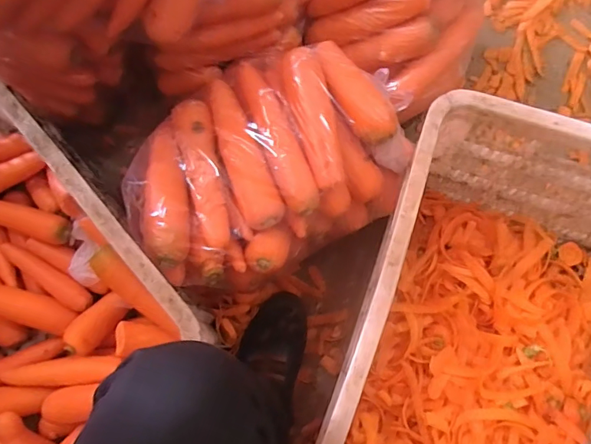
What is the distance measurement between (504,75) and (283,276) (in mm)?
510

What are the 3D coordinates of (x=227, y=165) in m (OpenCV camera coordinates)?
(-0.078, -0.065, 0.543)

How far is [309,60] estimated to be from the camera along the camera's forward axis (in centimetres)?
55.0

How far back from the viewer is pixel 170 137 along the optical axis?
572mm

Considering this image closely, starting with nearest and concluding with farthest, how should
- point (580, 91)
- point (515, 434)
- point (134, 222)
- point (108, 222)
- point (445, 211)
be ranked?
point (108, 222) < point (134, 222) < point (515, 434) < point (445, 211) < point (580, 91)

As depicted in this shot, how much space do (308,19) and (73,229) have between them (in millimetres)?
446

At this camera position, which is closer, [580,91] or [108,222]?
[108,222]

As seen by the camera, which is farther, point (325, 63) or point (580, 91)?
point (580, 91)

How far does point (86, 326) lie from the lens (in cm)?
63.1

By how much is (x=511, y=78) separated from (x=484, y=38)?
0.290 feet

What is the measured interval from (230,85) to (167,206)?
0.18 m

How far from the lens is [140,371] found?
0.30 metres

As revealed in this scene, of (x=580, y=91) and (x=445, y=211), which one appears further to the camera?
(x=580, y=91)

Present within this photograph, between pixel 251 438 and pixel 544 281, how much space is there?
54.4 centimetres

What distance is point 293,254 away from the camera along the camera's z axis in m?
0.68

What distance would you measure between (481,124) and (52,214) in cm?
57.4

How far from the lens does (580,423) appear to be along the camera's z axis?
2.052 ft

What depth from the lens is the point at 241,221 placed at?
0.53 meters

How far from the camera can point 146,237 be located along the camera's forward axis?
20.26 inches

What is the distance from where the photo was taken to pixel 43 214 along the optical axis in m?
0.67

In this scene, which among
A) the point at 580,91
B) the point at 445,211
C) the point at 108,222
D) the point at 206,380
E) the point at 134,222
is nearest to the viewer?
the point at 206,380

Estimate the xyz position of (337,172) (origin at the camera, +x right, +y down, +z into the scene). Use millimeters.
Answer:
(48, -57, 539)

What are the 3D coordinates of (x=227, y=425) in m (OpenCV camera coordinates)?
(-0.044, 0.132, 0.305)
